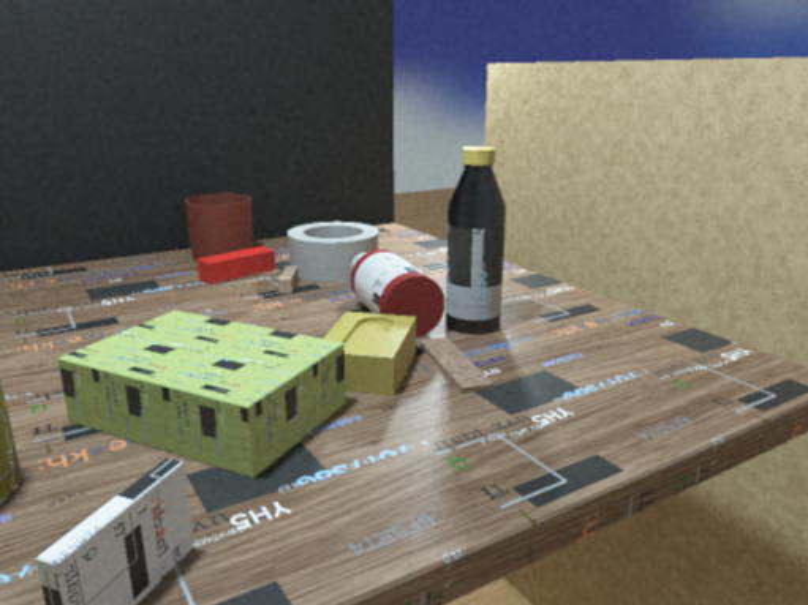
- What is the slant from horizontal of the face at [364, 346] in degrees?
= 6
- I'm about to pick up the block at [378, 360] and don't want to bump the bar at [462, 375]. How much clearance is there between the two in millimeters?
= 8
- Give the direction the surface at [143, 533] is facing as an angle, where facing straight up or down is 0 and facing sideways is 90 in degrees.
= 90
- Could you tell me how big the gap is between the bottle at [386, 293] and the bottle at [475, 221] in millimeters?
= 9
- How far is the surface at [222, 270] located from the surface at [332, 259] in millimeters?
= 131
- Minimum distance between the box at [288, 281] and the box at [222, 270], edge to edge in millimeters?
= 45
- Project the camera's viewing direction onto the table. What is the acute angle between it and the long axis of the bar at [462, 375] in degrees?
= 18
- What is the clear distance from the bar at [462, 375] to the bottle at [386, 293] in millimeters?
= 17
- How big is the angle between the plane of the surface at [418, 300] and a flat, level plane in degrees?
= 90
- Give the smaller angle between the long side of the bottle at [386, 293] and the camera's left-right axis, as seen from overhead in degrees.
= 69
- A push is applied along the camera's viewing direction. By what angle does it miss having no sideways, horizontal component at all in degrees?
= 71
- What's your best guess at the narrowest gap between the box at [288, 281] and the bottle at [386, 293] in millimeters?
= 69
